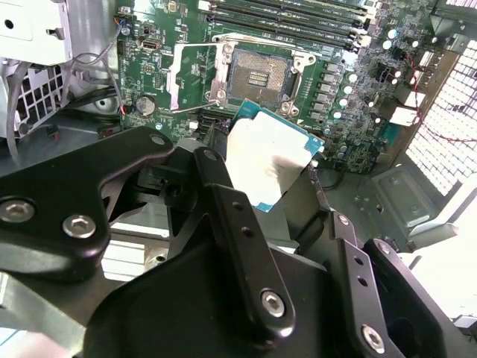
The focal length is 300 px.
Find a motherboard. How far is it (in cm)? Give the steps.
Pixel: (325, 63)
Edges: (121, 86), (411, 86)
Size in the image = 411 - 121 = 290 px
Physical size ≈ 29.6 cm
Depth = focal length · physical size / size in the image = 300 · 29.6 / 290 = 30.6 cm
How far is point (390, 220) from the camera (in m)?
0.267
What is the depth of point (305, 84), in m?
0.304
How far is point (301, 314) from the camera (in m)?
0.071
